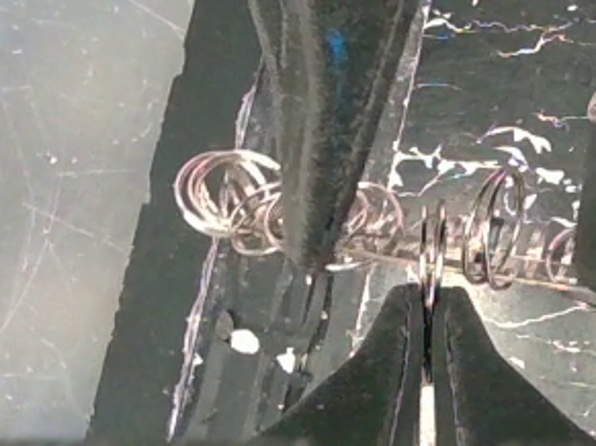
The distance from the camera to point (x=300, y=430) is 3.3 inches.
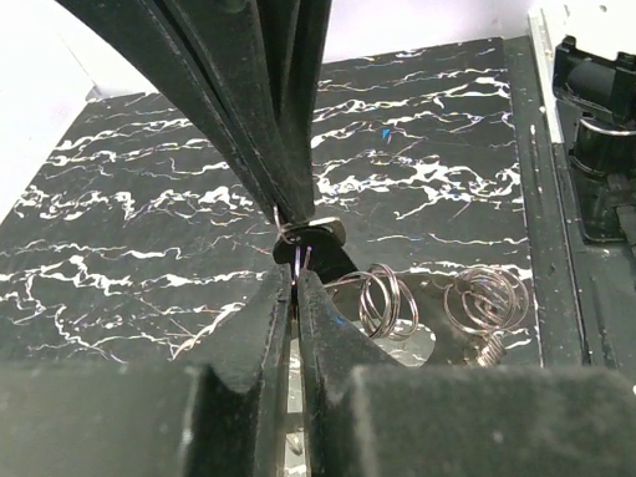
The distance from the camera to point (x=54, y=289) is 22.8 inches.
